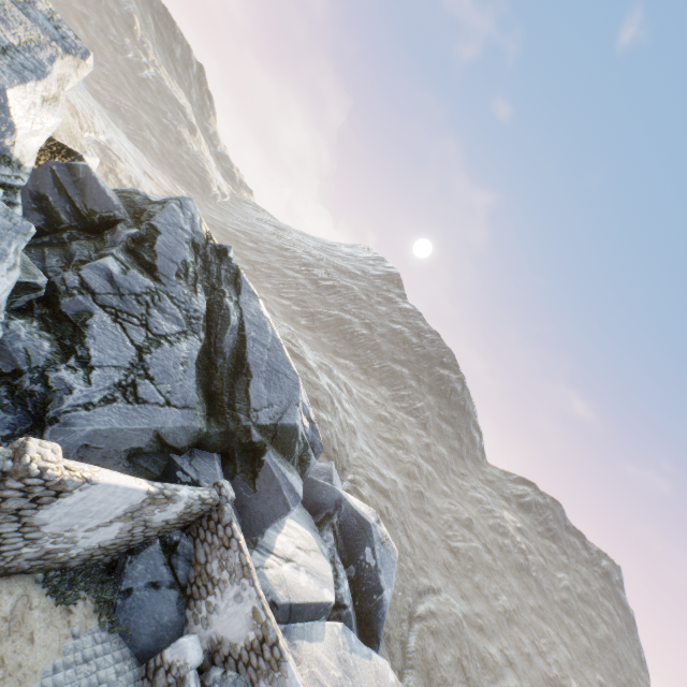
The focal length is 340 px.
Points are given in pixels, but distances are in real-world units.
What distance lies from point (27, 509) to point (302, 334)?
225ft

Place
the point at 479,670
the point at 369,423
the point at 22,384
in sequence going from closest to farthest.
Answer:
the point at 22,384 < the point at 479,670 < the point at 369,423

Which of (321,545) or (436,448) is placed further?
(436,448)

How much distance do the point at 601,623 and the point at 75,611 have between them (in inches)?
4072

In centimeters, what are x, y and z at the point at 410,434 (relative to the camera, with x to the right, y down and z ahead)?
(1383, 1870, 7081)

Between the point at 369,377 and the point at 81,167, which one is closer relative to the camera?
the point at 81,167

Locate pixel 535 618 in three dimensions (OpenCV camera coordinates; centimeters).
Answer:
(3028, 4351, 5428)

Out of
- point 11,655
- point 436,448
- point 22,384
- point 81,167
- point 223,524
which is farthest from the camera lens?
point 436,448

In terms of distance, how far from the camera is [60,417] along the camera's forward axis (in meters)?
8.52

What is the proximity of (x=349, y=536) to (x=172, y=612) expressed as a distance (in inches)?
410

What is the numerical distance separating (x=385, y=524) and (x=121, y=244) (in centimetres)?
3600

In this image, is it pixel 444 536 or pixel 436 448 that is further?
pixel 436 448

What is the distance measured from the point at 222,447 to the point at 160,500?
14.5ft

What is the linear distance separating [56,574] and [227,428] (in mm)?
5875

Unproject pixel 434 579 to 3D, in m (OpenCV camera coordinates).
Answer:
(10.41, 27.05, 39.44)

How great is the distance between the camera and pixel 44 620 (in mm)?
7277

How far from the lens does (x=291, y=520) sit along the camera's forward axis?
1594cm

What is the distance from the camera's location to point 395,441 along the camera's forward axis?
6106cm

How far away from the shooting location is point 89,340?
966cm

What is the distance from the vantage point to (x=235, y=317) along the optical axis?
14.8m

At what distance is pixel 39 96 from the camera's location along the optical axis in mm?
10727

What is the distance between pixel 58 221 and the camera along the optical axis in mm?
13289

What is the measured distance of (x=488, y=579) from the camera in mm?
51125
